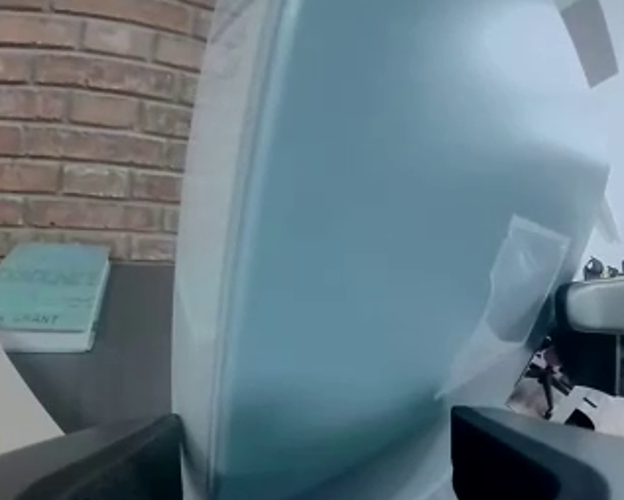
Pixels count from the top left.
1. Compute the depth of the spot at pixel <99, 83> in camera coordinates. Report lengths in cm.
38.9 centimetres from the camera.
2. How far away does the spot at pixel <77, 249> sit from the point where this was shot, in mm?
Maybe 434 millimetres.
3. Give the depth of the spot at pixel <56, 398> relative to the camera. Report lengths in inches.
About 8.7 inches.
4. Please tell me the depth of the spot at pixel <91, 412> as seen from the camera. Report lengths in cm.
The depth is 22.5 centimetres.
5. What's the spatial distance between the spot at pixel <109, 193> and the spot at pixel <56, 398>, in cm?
Roughly 35.6 centimetres in a straight line.
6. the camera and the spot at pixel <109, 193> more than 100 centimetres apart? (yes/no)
no
